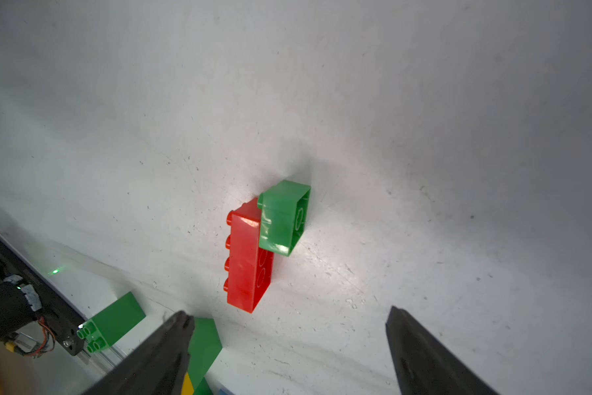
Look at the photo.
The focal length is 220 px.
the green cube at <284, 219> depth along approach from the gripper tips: 4.1 cm
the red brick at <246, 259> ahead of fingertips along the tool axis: 4.5 cm
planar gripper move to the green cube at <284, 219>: Left 0.4 cm, up 2.4 cm
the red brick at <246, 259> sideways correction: Left 2.8 cm
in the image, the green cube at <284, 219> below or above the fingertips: Above
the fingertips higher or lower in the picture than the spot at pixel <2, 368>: Higher
